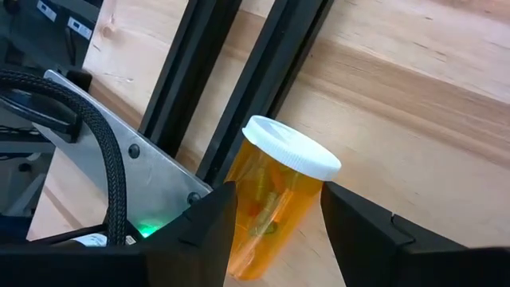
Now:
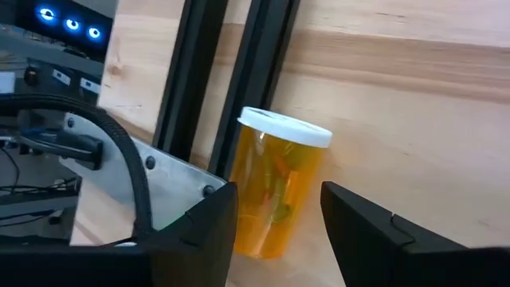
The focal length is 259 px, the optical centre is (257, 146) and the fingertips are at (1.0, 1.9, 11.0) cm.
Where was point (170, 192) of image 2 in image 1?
[151, 187]
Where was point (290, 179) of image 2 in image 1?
[284, 197]
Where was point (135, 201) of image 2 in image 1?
[109, 190]
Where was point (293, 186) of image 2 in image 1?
[285, 205]
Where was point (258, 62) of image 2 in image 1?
[274, 68]
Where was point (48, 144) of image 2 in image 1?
[19, 107]
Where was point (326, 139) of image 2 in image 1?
[331, 173]
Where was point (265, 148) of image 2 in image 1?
[264, 164]
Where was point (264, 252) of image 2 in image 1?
[245, 268]
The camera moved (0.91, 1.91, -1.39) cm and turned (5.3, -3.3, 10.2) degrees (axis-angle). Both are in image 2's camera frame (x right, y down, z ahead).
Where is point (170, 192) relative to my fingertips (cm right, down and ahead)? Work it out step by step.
In image 1: (151, 187)
Lens distortion: small
With the camera's turn undone = (151, 187) rotated by (-5.3, 3.3, -10.2) degrees = (177, 228)
Shift in y = 228 − 192 = 36 px
Pixels from centre = 228 − 146 = 82 px
Depth = (focal length × move down − pixels from centre × move ahead) ÷ shift = (259 × 1.91 − 82 × (-1.39)) ÷ 36 = (494.69 − (-113.98)) ÷ 36 = 608.67 ÷ 36 = 16.9 cm
Right of the camera = (x − centre x) × depth ÷ focal length = (170 − 257) × 16.9 ÷ 259 = -5.7 cm
Down from the camera = (y − centre y) × depth ÷ focal length = (192 − 146) × 16.9 ÷ 259 = 3.0 cm
From the fingertips = (right, down, depth) − fingertips = (-5.7, 3.0, 16.9) − (1.0, 1.9, 11.0) = (-6.7, 1.1, 5.9) cm
If I closed now, would that point be between the fingertips? no
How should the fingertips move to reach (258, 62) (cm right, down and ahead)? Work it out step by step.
In image 1: (274, 68)
Lens distortion: small
With the camera's turn undone = (274, 68) rotated by (-5.3, 3.3, -10.2) degrees = (277, 90)
Shift in y = 90 − 62 = 28 px
Pixels from centre = 90 − 146 = -56 px
Depth = (focal length × move down − pixels from centre × move ahead) ÷ shift = (259 × 1.91 − (-56) × (-1.39)) ÷ 28 = (494.69 − 77.84) ÷ 28 = 416.85 ÷ 28 = 14.9 cm
Right of the camera = (x − centre x) × depth ÷ focal length = (258 − 257) × 14.9 ÷ 259 = 0.1 cm
Down from the camera = (y − centre y) × depth ÷ focal length = (62 − 146) × 14.9 ÷ 259 = -4.8 cm
From the fingertips = (right, down, depth) − fingertips = (0.1, -4.8, 14.9) − (1.0, 1.9, 11.0) = (-0.9, -6.7, 3.9) cm
If I closed now, would that point be between the fingertips? no
